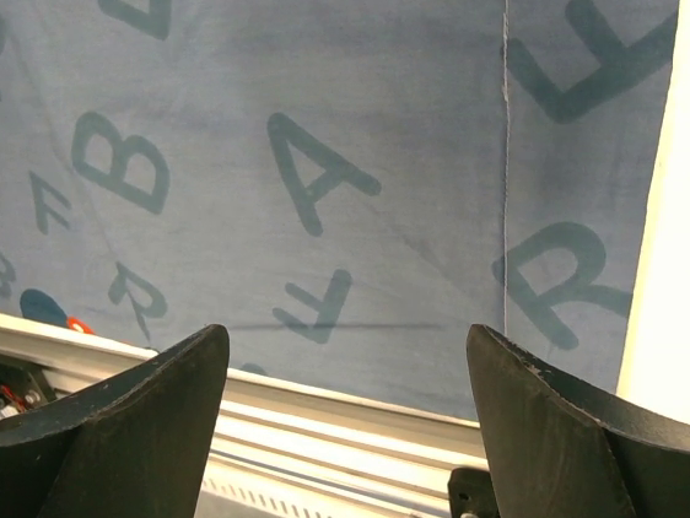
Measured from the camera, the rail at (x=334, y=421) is 0.321 meters away.
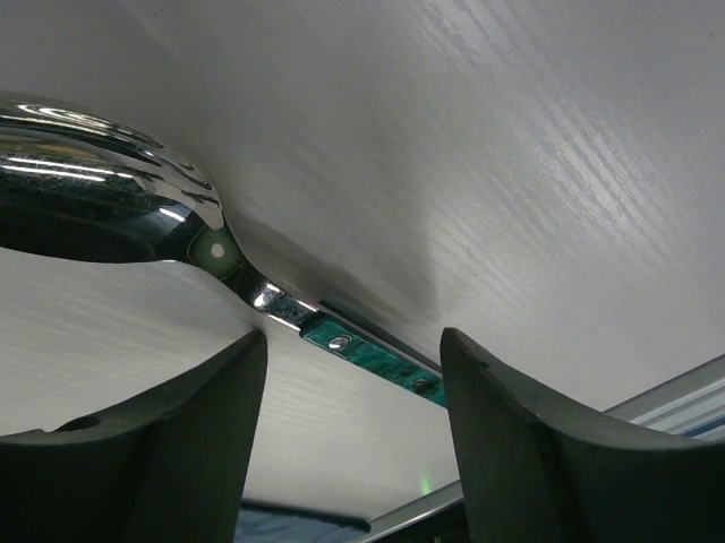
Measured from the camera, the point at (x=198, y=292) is 0.128 meters away.
